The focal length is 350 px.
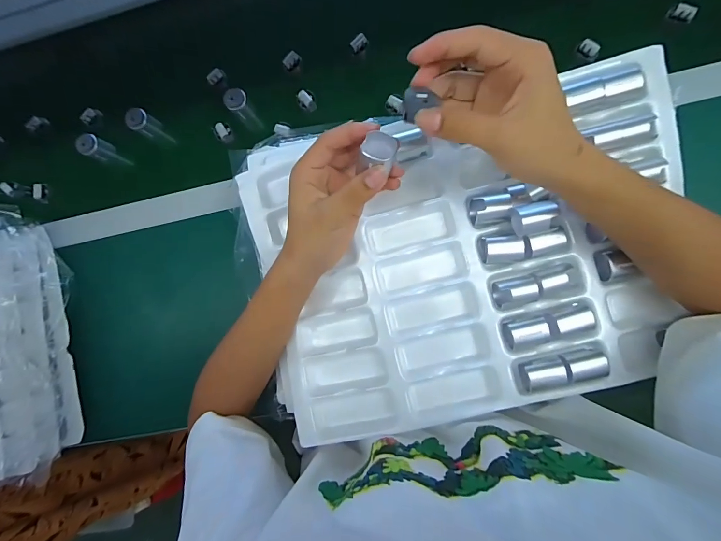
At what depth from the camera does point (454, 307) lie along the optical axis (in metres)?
0.415

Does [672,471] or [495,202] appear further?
[495,202]

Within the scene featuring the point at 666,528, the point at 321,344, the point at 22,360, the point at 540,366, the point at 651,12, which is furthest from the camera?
the point at 651,12

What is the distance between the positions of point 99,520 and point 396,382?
744mm

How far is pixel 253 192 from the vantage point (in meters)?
0.401

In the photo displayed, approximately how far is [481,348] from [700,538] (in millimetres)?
196

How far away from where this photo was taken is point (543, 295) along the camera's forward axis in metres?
0.347

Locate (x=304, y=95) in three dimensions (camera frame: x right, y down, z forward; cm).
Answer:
(-7.8, -24.5, 49.2)

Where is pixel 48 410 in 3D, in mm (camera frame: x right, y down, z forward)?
(-426, 192, 480)

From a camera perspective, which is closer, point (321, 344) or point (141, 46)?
point (321, 344)

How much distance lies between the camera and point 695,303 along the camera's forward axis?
332 mm

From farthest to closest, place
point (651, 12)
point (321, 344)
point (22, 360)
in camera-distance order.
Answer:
point (651, 12) → point (22, 360) → point (321, 344)

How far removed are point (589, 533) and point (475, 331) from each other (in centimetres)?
18.5

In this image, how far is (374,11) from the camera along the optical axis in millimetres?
764

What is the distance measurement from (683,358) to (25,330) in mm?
750

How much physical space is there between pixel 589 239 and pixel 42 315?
71.3 centimetres

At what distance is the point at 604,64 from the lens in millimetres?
357

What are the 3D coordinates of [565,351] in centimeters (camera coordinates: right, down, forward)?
(21.2, 8.4, 36.5)

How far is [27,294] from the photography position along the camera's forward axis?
48.4 centimetres

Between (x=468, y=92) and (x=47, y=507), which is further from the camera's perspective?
(x=47, y=507)

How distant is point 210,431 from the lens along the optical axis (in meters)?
0.377

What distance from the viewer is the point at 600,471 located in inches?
9.97

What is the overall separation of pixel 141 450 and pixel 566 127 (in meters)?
0.907
